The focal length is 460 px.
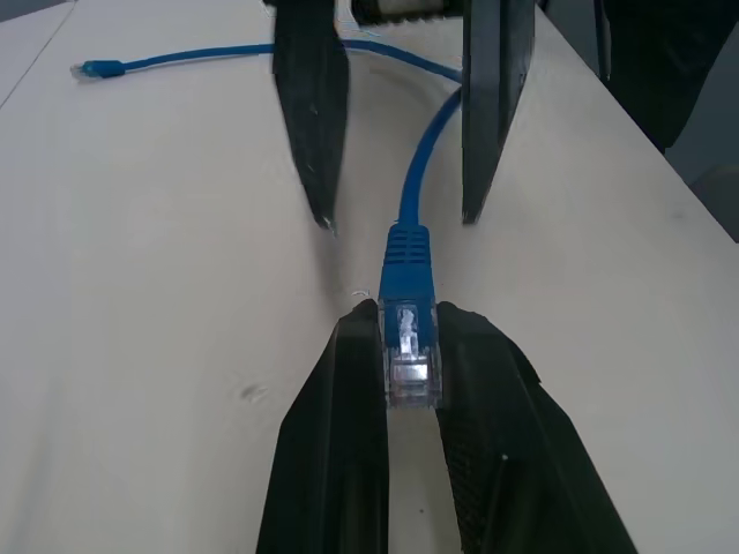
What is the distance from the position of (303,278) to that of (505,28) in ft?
0.35

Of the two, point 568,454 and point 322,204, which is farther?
point 322,204

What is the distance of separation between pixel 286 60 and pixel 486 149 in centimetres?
5.6

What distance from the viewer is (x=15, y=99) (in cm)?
33.4

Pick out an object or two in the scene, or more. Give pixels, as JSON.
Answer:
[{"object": "blue ethernet cable", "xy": [407, 248]}]

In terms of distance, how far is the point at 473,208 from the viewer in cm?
10.6

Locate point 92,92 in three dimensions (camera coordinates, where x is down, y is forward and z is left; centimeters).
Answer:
(-13.0, 31.1, 19.2)

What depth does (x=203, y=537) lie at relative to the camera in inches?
4.84

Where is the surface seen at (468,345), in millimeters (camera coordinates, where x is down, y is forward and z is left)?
(11, 76, -16)

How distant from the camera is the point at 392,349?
87mm

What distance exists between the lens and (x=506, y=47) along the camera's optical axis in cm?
10.1

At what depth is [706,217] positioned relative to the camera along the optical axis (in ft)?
0.53

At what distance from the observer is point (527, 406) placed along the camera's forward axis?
0.216 ft

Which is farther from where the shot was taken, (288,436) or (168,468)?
(168,468)

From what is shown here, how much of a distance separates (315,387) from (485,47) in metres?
0.08

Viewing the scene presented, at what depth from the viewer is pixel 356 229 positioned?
0.18 m

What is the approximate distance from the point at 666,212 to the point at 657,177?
0.02 meters

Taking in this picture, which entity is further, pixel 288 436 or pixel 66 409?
pixel 66 409
